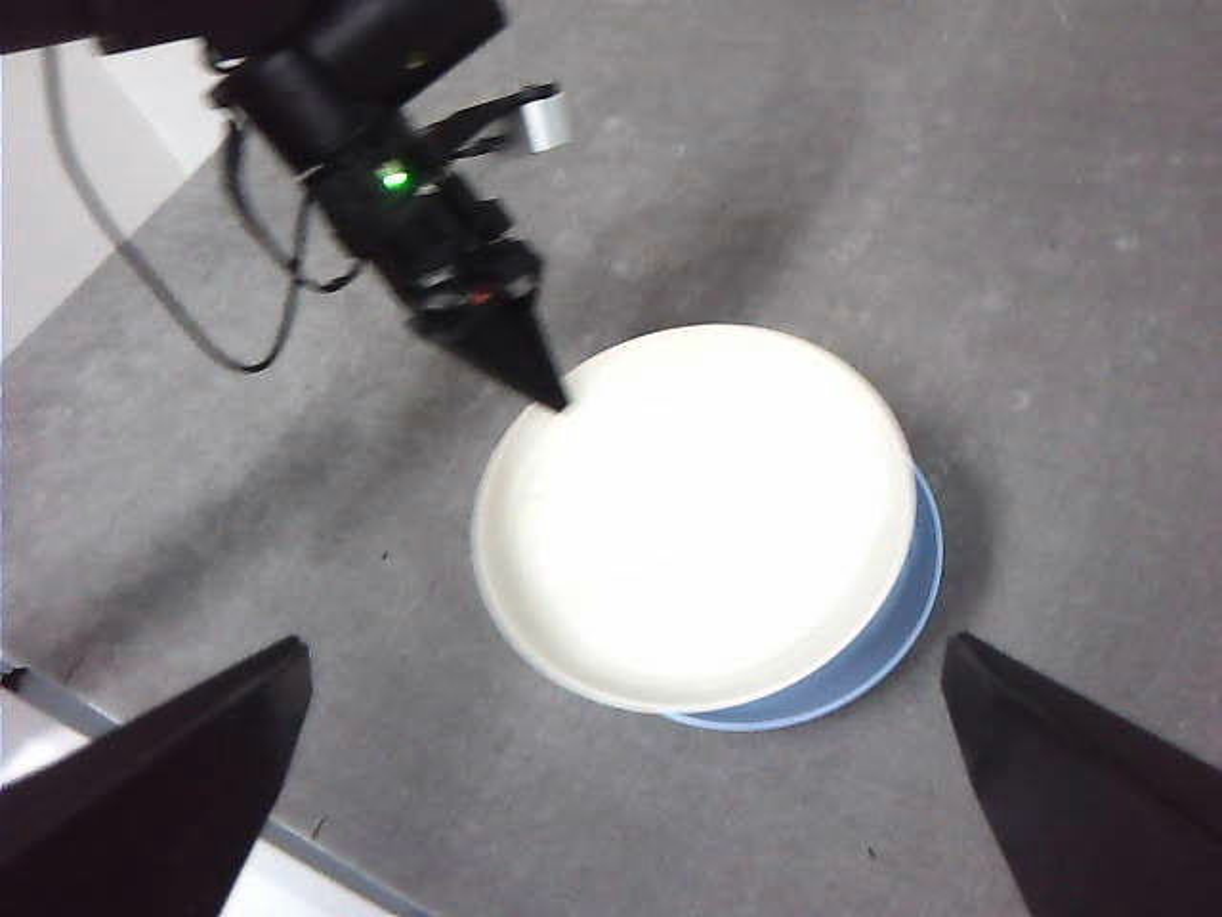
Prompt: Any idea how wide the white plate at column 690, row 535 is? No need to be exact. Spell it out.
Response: one hundred ninety-two millimetres

